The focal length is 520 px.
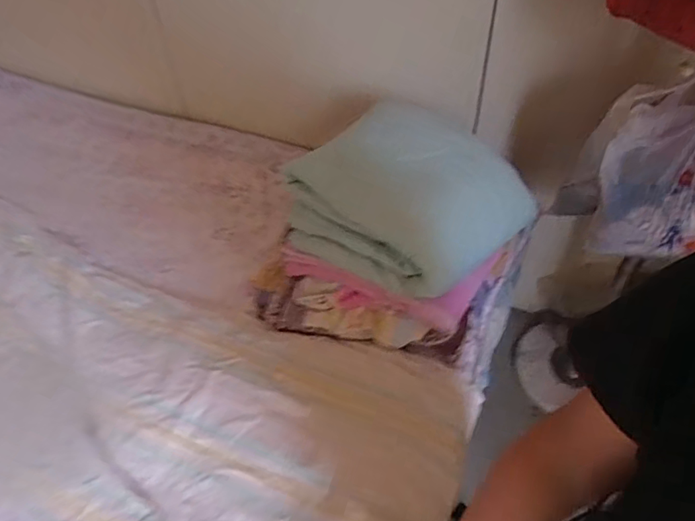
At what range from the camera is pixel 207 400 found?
97.5cm

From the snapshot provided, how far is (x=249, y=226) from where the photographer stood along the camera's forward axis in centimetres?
129.7

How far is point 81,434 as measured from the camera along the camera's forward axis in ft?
3.103

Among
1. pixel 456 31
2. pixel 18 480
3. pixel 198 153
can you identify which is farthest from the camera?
pixel 198 153

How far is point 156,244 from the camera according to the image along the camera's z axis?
1.302 m

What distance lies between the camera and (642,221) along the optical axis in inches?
33.74

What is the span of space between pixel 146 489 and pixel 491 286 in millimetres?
763

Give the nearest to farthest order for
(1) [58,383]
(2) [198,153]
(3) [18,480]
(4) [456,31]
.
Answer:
(3) [18,480], (1) [58,383], (4) [456,31], (2) [198,153]

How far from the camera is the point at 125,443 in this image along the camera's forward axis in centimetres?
93.3

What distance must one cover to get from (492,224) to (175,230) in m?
0.775

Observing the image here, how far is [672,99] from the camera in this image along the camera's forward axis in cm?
81.9

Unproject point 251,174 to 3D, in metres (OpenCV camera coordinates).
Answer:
(-0.247, -0.224, 1.373)

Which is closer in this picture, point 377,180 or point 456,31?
point 377,180

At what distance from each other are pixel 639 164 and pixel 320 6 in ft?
3.175

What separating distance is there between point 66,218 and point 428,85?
1071 millimetres

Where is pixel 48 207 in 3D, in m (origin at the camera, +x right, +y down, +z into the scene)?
(-0.757, -0.135, 1.379)

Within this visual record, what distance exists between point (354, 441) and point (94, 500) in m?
0.430

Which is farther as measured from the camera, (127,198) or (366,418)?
(127,198)

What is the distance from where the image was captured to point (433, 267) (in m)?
0.933

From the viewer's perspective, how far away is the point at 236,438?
93.9cm

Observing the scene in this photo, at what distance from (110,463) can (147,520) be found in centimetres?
12.6

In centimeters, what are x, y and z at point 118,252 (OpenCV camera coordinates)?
(-55.2, -2.1, 130.0)

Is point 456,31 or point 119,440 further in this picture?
point 456,31
